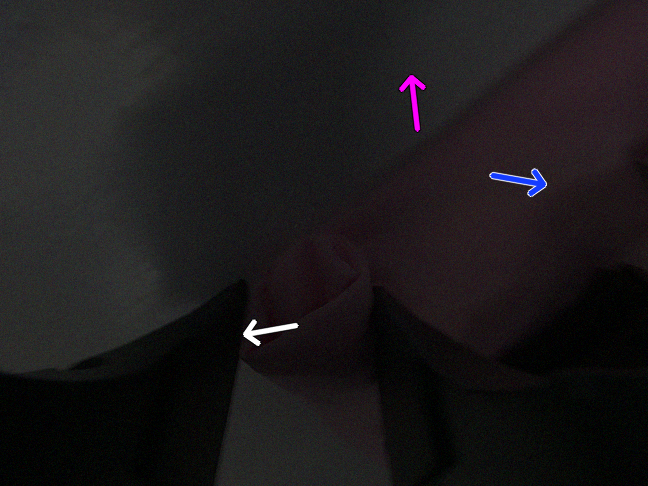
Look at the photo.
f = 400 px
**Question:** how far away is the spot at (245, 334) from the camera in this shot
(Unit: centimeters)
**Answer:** around 13.8 cm

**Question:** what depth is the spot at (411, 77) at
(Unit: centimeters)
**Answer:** around 13.2 cm

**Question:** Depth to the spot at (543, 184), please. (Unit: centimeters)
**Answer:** around 16.3 cm

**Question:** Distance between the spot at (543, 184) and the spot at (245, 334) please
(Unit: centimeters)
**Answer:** around 13.3 cm

